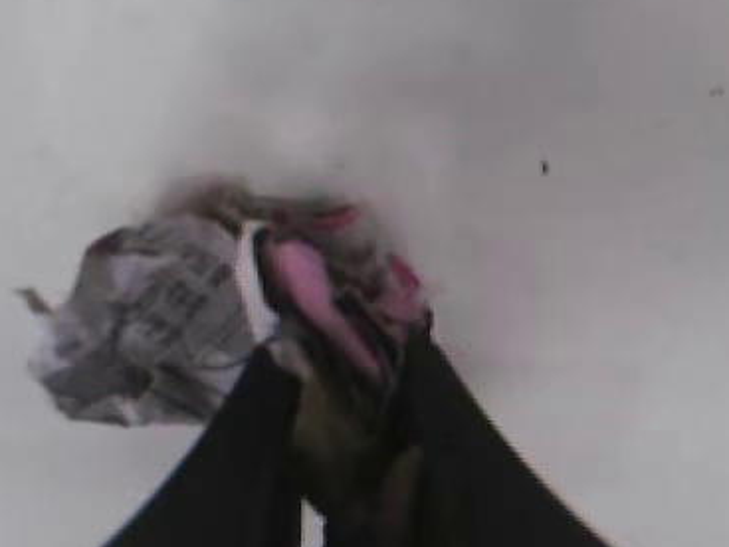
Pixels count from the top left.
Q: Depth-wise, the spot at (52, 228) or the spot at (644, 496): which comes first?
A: The spot at (52, 228)
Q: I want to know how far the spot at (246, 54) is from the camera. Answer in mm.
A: 108 millimetres
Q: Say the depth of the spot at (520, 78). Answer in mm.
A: 111 millimetres
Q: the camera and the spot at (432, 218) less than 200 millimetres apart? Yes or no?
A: Yes
